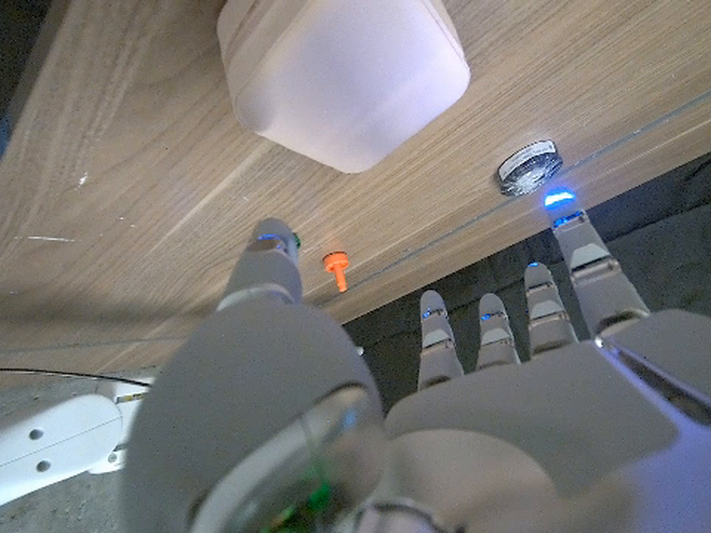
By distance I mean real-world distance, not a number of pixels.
The distance from point [535, 116] to point [596, 96] is 6.5 cm.
Looking at point [492, 61] and point [353, 110], the one further back is point [492, 61].
Point [596, 96] is at a depth of 30.4 cm.
Of point [602, 227] and point [150, 276], the one sitting further away is point [602, 227].
The direct distance between point [279, 40] and point [492, 61] works out to 17.5 cm.
In camera coordinates, point [279, 40] has a depth of 14.5 cm.
